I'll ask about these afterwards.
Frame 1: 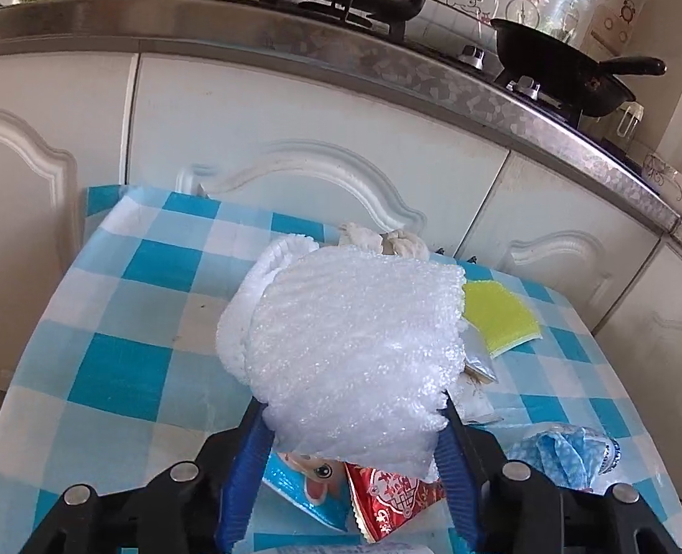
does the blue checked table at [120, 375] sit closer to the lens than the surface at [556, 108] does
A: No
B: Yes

B

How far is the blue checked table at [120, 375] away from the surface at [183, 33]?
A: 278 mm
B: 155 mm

A

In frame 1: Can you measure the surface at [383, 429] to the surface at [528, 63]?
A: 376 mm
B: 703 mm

B

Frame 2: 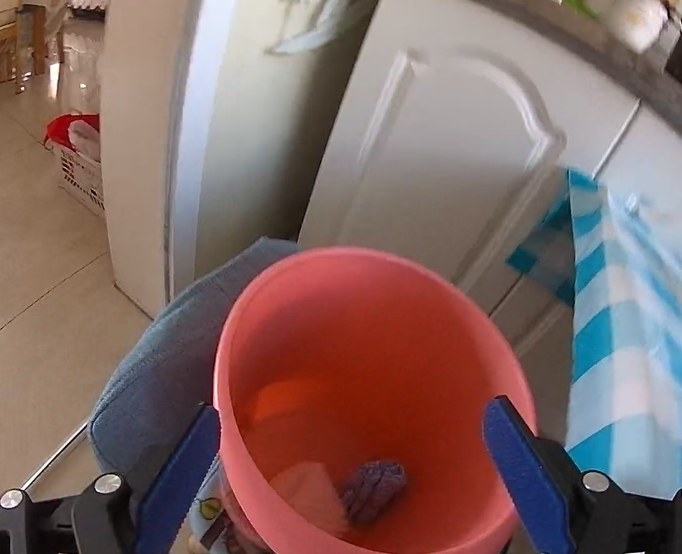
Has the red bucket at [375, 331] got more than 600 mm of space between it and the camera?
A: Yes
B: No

B

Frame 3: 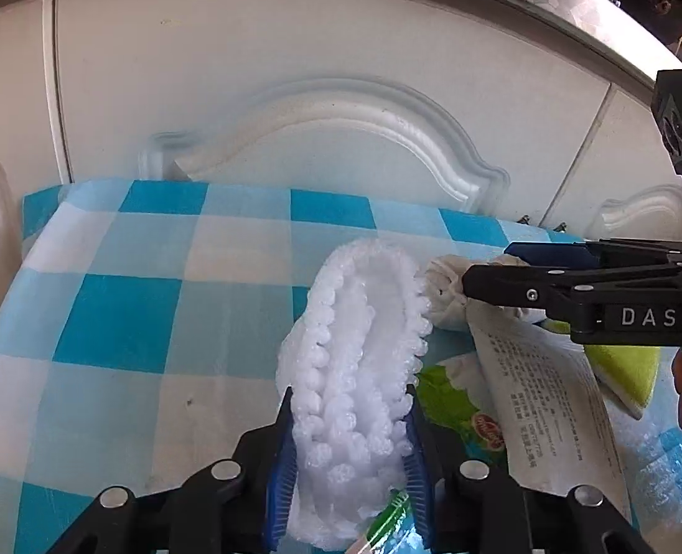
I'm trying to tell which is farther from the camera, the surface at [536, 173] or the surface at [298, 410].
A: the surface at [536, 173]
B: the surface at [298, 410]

A

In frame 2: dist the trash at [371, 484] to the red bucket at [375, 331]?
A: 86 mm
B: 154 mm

B

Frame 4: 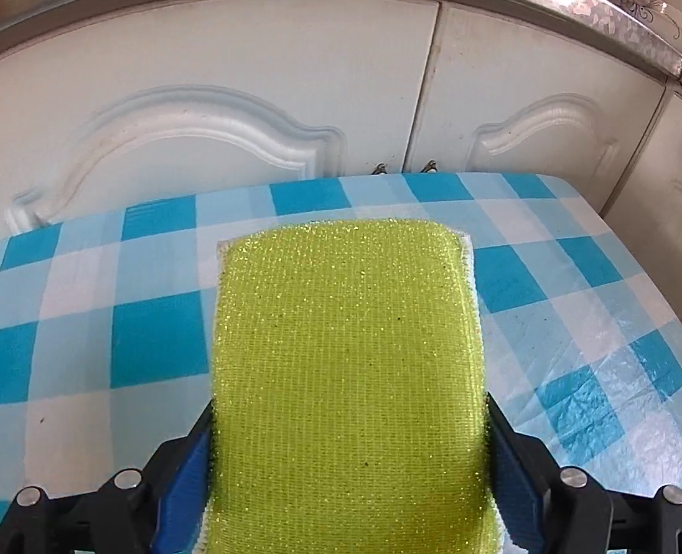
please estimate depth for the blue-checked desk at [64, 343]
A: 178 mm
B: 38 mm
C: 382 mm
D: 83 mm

A

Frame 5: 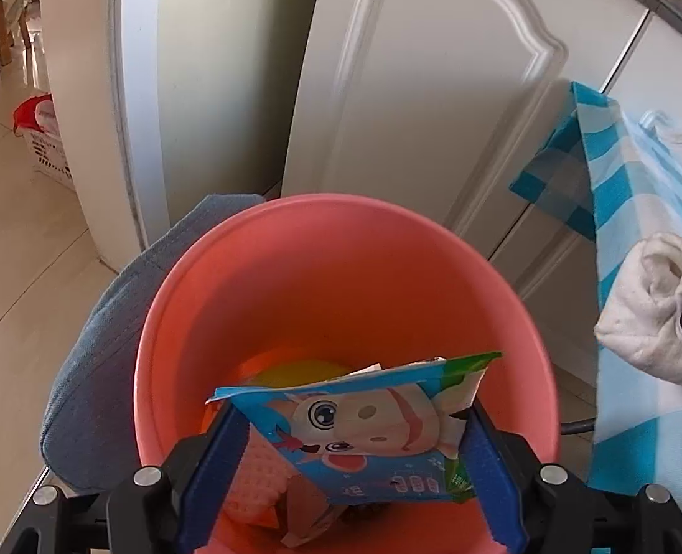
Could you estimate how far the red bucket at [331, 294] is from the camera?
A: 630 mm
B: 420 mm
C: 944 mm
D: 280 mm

D

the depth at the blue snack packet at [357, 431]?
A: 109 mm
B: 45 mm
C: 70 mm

A

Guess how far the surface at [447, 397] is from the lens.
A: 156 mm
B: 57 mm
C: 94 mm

C

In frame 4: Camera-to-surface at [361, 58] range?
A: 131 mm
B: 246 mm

B

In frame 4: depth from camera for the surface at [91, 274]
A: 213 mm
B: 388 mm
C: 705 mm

A

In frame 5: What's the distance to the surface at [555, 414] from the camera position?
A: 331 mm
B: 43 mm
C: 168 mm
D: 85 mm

C

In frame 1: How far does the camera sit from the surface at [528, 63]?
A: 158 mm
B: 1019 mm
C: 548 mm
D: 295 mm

C

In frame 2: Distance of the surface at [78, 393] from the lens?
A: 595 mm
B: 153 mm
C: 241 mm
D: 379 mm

A

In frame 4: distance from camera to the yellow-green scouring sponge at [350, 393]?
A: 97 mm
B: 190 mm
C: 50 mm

A

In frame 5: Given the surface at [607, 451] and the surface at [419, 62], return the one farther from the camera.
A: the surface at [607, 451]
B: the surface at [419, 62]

B

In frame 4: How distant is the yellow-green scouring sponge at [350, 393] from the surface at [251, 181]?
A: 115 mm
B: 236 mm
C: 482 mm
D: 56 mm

B

